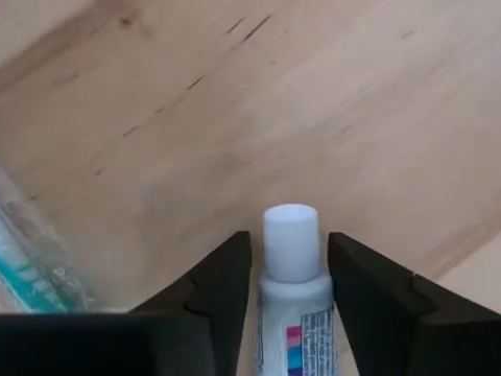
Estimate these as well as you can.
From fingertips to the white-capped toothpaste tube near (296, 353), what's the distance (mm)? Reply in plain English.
Distance from the claw tips to the white-capped toothpaste tube near (296, 353) is estimated at 31 mm.

